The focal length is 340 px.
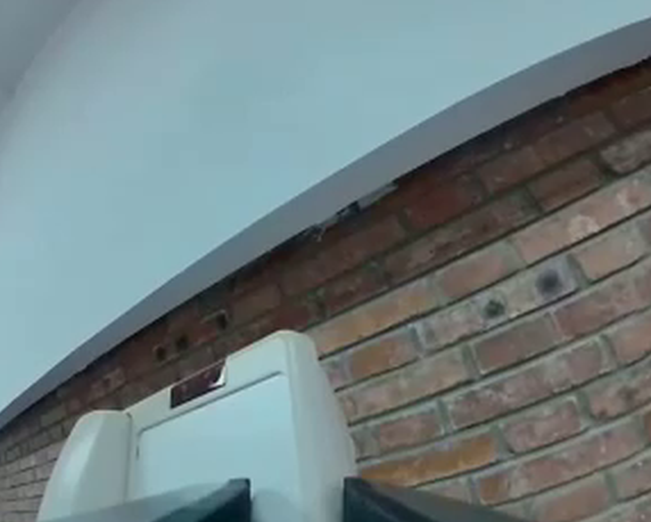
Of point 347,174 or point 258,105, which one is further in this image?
point 258,105

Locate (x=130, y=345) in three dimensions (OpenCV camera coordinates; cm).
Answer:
(-48.2, 20.0, 75.4)

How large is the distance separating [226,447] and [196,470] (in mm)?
18

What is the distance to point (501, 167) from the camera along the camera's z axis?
50.5cm

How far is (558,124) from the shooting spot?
48.2cm

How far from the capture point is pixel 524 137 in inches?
19.68

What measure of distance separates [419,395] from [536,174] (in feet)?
1.22

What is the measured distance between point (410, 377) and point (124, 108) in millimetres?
867

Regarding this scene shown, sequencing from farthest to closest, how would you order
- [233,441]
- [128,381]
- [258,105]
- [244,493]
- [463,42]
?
[128,381] → [258,105] → [463,42] → [233,441] → [244,493]

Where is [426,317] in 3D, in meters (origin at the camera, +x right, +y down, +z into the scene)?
(0.151, 0.082, 0.500)

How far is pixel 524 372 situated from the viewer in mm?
427

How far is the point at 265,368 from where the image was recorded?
121 mm

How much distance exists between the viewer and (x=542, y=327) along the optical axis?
433 mm

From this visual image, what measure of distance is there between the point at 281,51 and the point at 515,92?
1.226 feet

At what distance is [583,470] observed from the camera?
14.11 inches

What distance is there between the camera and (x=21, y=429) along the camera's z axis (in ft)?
3.19

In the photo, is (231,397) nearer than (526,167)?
Yes
